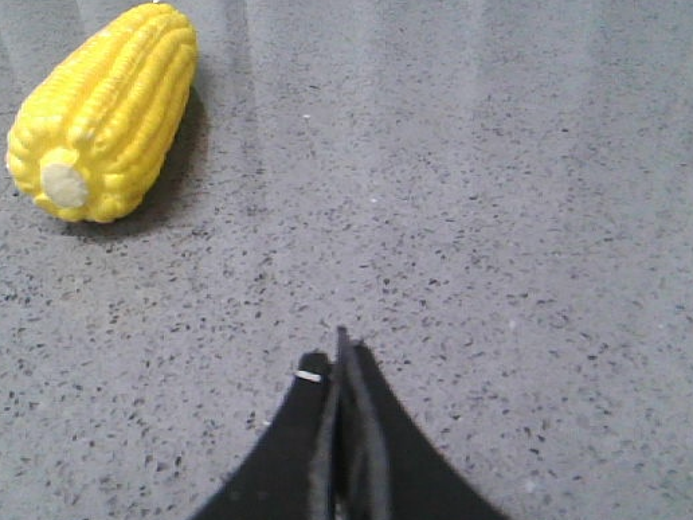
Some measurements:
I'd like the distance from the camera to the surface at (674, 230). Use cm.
about 23.8 cm

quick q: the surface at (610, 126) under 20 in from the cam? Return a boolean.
true

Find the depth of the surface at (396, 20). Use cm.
about 42.3 cm

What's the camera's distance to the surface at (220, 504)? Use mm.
about 72 mm

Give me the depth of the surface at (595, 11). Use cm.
about 42.6 cm

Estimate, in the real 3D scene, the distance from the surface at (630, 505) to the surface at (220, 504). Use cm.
about 11.8 cm

